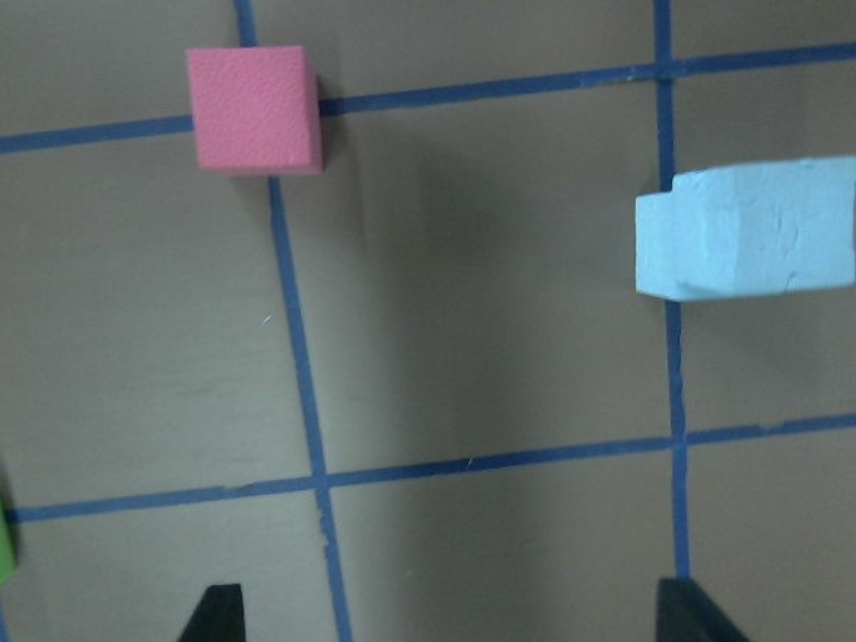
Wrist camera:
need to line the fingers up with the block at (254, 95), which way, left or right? Should be left.
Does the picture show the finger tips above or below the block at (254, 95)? In the picture, the finger tips are below the block at (254, 95).
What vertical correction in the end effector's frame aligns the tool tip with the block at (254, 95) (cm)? You'd move 16.8 cm up.
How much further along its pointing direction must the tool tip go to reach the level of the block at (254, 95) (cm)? 20.9 cm from the fingertips.
